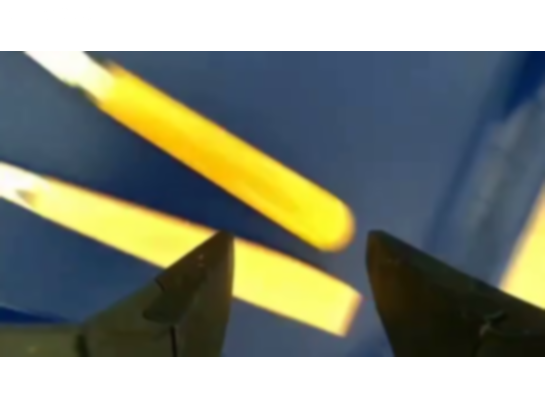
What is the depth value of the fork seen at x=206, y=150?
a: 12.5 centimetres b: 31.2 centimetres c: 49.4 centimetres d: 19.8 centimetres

a

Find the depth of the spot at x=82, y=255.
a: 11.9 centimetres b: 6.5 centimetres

a

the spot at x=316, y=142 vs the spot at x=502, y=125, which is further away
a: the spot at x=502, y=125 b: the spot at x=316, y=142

a

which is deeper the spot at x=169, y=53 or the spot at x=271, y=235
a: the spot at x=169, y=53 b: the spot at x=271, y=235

b

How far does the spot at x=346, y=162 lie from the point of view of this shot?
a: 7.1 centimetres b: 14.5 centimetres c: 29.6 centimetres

b

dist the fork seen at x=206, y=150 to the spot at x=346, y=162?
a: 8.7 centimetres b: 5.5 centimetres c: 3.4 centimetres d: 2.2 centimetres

b

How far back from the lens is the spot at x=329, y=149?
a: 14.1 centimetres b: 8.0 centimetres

a

